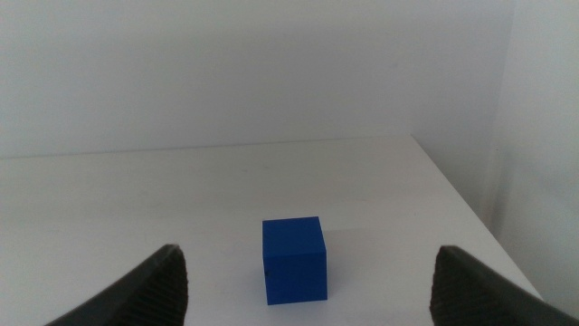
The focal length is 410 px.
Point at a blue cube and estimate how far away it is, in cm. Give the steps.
Position in the image: (294, 258)
Opposite edges: (291, 218), (298, 302)
Size in the image = sqrt((298 - 291)^2 + (302 - 218)^2) = 84 px
True size: about 6.9 cm
Distance from the camera = focal length * true size / size in the image = 410 * 6.9 / 84 = 33.7 cm
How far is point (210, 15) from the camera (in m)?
0.580
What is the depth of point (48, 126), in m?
0.649
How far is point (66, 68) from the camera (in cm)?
61.0
